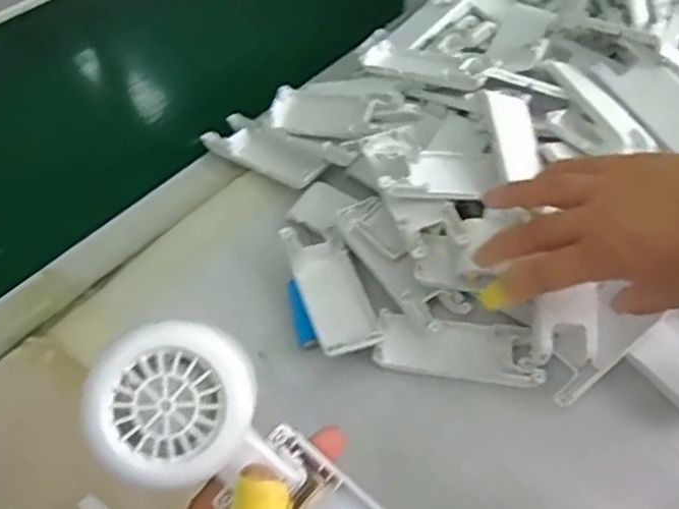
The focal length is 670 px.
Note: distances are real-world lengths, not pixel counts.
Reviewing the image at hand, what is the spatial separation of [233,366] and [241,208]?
277 mm

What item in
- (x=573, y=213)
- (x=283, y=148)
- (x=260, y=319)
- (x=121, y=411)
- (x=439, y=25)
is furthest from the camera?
(x=439, y=25)

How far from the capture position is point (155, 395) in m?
0.235

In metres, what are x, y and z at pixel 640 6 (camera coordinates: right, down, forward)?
(0.229, -0.188, 0.505)

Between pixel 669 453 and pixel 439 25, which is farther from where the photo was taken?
pixel 439 25

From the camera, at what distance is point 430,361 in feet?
1.375

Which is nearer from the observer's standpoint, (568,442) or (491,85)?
(568,442)

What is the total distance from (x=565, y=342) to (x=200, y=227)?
0.865 feet

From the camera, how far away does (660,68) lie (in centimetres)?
48.4

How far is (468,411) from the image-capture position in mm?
402

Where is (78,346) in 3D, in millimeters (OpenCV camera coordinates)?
(-164, 58, 430)

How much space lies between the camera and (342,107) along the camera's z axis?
0.517 metres

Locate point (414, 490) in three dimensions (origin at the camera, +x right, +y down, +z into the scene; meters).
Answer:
(0.042, 0.131, 0.374)

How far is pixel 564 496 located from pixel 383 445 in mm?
105

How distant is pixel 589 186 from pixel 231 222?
10.04 inches

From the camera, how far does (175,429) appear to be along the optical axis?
23.3cm

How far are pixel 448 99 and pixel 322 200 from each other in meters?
0.123

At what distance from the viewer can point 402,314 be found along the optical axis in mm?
438

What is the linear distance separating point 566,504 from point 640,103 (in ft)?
0.960

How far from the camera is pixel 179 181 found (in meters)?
0.512

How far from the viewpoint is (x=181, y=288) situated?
462mm

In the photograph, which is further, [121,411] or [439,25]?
[439,25]

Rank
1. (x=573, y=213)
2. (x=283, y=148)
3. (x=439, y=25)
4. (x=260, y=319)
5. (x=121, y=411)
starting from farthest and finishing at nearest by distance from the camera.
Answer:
(x=439, y=25)
(x=283, y=148)
(x=260, y=319)
(x=573, y=213)
(x=121, y=411)
